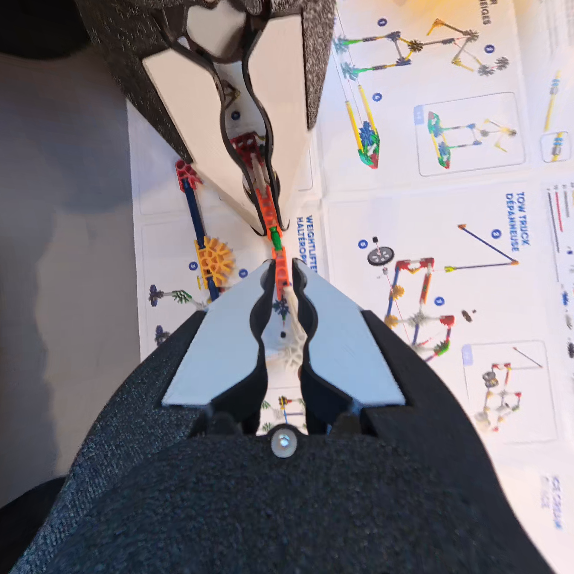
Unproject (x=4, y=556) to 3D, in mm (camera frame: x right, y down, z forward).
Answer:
(-187, 178, 159)

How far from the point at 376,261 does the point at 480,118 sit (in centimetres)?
12.2

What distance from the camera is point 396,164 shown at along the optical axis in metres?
0.172

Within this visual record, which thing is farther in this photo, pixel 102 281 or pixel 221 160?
pixel 102 281

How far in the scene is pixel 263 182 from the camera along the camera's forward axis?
6.97 inches

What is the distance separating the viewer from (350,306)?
97 mm

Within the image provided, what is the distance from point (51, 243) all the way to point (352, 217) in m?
0.234

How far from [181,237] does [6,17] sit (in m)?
0.213

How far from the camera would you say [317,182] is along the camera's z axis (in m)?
0.176

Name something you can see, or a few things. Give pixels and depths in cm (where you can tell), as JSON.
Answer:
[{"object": "red connector", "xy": [186, 174]}, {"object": "white snowflake connector", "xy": [293, 354], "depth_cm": 17.3}]

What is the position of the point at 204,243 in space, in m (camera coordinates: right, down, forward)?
(-0.061, -0.032, 0.177)

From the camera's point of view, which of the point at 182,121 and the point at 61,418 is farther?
the point at 61,418

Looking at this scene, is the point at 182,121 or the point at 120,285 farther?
the point at 120,285

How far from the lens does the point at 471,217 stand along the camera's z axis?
0.166 m

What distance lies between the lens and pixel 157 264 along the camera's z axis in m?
0.183

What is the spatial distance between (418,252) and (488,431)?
0.420ft

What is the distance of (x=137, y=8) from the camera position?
0.086 metres

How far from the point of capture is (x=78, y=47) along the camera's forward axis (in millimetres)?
193
